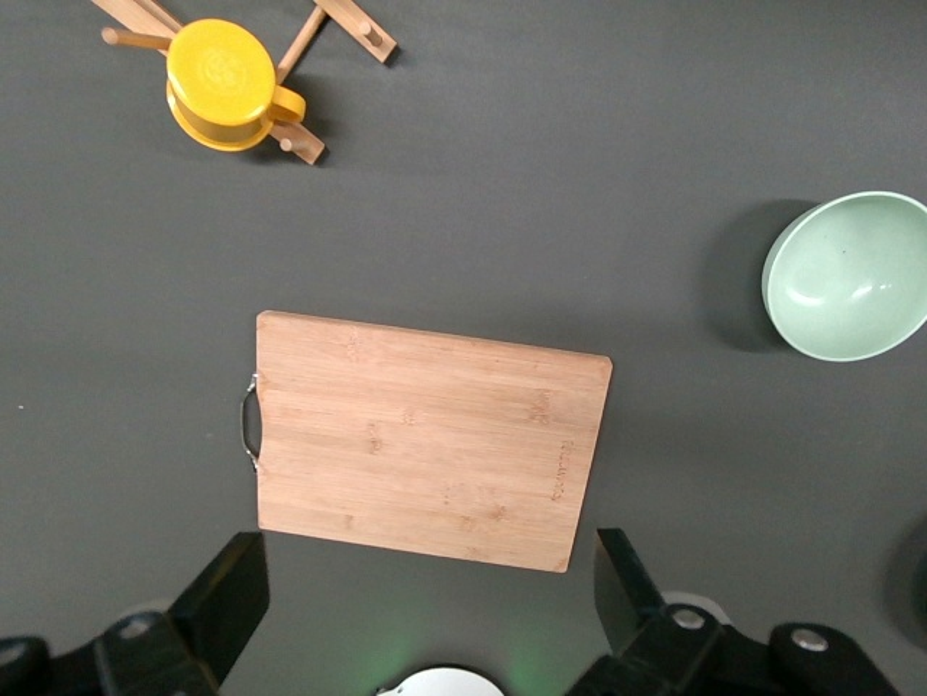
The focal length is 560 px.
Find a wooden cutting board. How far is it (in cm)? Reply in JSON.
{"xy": [410, 441], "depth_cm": 54.9}
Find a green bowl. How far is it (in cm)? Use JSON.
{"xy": [845, 271], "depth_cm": 47.8}
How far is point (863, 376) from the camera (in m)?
0.515
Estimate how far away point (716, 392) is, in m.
0.528
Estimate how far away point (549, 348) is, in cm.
52.3
